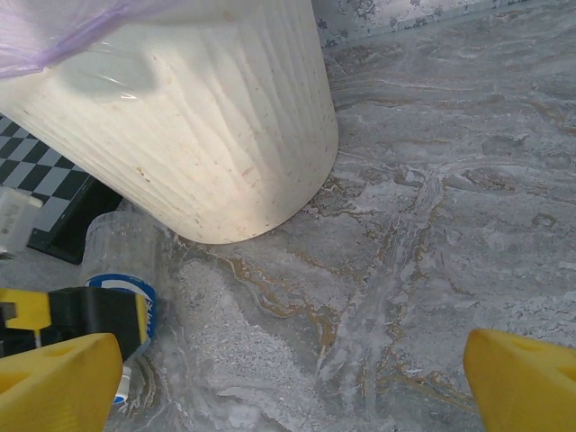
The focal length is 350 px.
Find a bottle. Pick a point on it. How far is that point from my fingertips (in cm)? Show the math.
Where the fingertips would meet: at (293, 349), depth ≈ 9.3 cm
Bottle: at (122, 238), depth ≈ 37.5 cm
Ahead = object depth - fingertip depth = 37.5 - 9.3 = 28.2 cm
Right of the fingertips ≈ -17.9 cm
Down from the fingertips ≈ -1.1 cm
Total distance = √(ahead² + right² + down²) = √(28.2² + (-17.9)² + (-1.1)²) = 33.4 cm
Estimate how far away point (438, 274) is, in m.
0.258
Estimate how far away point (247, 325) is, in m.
0.288
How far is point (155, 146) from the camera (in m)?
0.199
